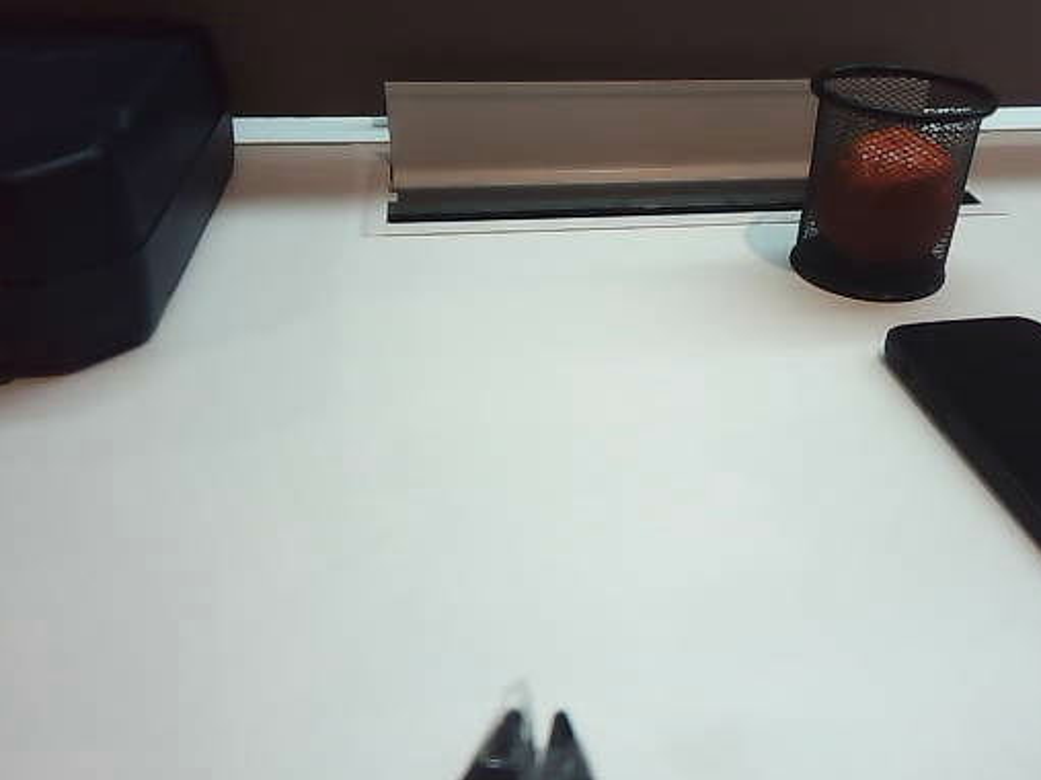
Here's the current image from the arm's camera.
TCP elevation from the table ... 5in
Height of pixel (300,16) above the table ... 3in
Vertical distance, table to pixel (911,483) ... 0in
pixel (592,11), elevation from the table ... 3in
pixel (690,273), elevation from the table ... 0in
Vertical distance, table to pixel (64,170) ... 3in
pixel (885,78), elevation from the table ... 3in
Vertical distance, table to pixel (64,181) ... 3in
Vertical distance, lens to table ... 8in
